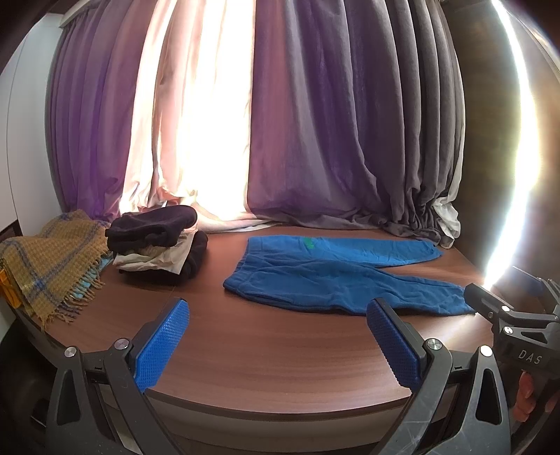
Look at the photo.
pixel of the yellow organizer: not in the image
the pants at pixel <336, 277> depth value: 0.495 meters
